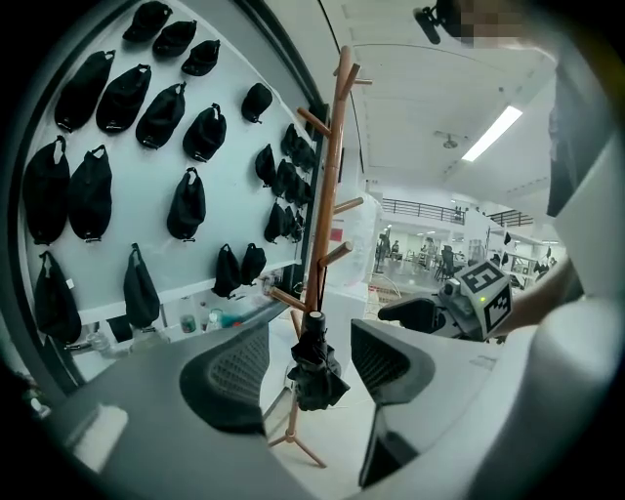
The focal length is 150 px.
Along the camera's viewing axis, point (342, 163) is 228.0 centimetres out.
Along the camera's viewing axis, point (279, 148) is 91.0 centimetres out.
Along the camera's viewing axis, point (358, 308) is 60.6 centimetres out.
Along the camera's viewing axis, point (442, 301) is 18.7 centimetres out.
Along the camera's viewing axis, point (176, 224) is 41.2 centimetres out.
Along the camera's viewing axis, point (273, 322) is 104.3 centimetres out.
